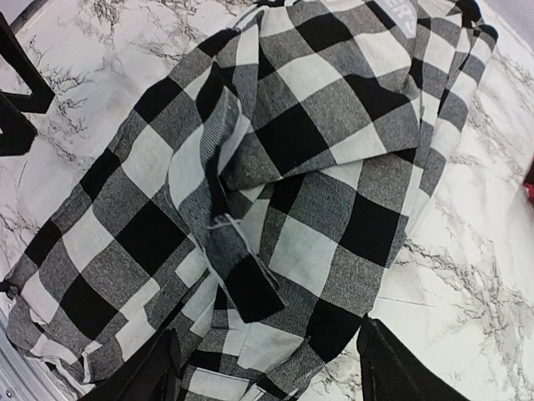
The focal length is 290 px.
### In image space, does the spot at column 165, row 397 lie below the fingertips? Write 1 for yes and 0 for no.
1

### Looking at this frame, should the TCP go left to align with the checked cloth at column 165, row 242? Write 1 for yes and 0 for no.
1

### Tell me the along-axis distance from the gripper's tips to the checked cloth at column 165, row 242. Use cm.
Around 10.1 cm

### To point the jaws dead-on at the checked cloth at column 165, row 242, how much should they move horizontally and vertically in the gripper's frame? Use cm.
Left 6.8 cm, down 2.6 cm

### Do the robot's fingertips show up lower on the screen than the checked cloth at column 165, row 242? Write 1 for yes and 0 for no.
1

